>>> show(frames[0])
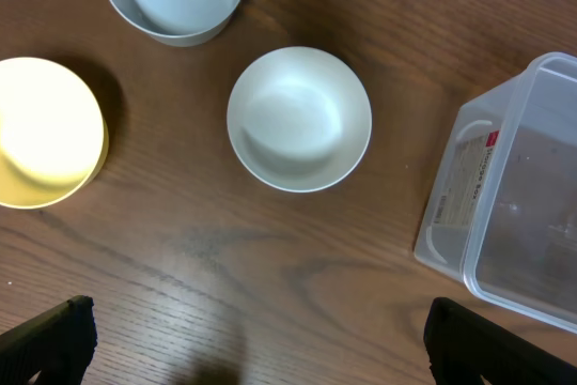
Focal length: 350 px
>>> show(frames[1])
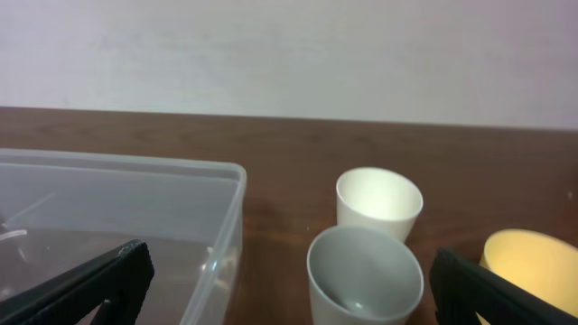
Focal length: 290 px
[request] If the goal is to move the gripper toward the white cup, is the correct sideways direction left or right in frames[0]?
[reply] left
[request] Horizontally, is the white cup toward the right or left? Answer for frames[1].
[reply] right
